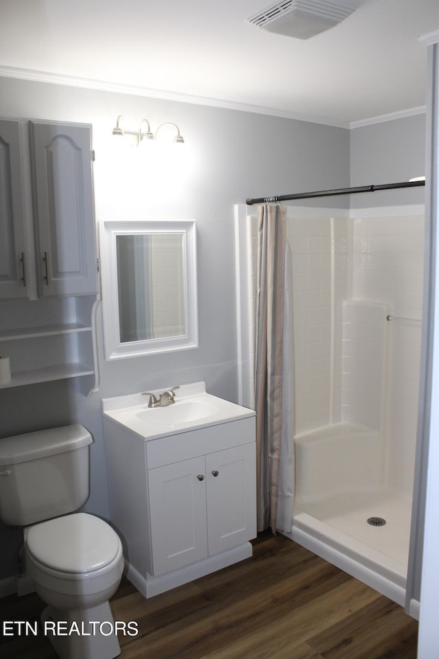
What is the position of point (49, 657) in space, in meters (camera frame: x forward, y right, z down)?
(2.24, -0.71, 1.36)

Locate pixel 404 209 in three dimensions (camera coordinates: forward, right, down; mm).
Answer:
(3480, 1192, -776)

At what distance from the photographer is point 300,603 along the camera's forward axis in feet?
8.38

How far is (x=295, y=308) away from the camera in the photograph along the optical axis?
3.59m

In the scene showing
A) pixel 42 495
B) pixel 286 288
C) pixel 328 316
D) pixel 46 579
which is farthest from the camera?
pixel 328 316

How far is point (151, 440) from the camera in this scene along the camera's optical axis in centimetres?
250

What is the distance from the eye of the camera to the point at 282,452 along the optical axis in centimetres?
311

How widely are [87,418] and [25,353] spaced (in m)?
0.49

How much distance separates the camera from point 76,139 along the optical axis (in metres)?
2.35

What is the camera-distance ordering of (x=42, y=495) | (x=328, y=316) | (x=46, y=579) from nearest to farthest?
1. (x=46, y=579)
2. (x=42, y=495)
3. (x=328, y=316)

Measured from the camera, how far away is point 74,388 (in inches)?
107

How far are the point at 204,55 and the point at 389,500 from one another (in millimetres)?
2824

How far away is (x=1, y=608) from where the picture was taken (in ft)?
8.35

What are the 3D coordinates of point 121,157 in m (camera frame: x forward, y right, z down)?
(2.77, -0.50, -0.88)

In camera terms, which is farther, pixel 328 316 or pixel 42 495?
pixel 328 316

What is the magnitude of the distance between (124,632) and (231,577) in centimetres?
62

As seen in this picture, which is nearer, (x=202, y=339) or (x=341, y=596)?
(x=341, y=596)

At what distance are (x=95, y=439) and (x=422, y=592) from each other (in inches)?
102

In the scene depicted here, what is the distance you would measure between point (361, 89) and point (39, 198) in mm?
1811

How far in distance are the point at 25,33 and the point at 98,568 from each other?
2.05m

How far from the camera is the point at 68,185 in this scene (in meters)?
2.36

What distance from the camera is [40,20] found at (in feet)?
6.22

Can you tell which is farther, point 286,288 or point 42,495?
point 286,288
